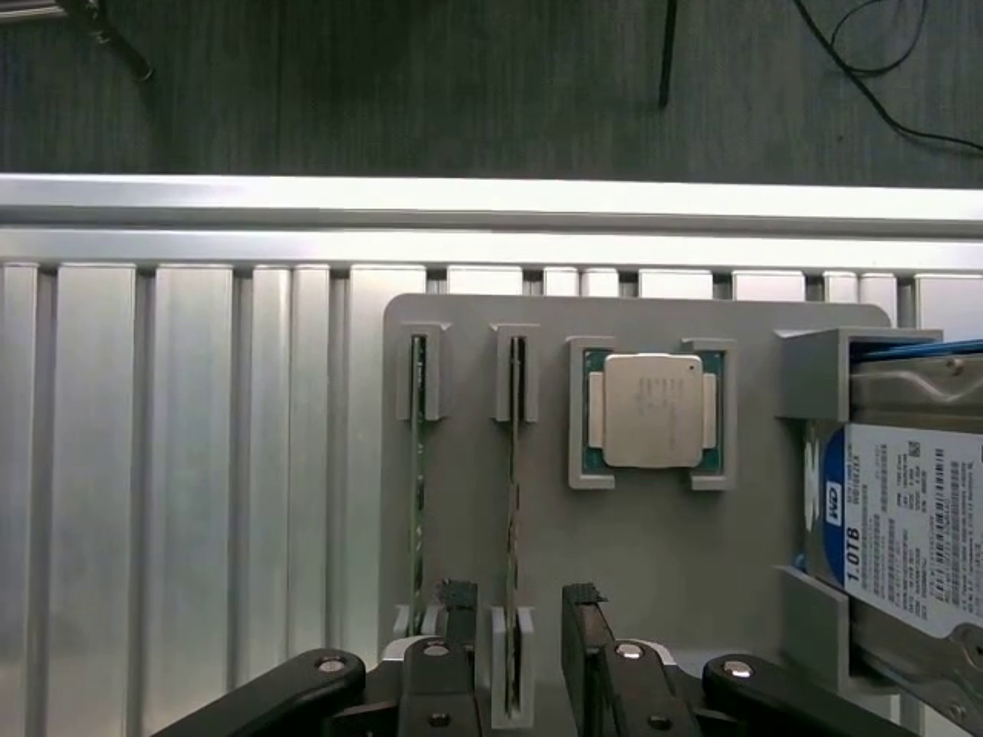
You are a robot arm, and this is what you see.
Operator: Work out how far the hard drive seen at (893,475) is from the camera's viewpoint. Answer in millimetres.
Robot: Approximately 188mm.
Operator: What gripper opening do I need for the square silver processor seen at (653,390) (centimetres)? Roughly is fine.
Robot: roughly 4cm
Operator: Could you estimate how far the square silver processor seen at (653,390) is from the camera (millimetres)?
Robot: 229mm or so.
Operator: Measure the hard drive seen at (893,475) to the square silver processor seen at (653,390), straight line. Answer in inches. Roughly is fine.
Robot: ~3in
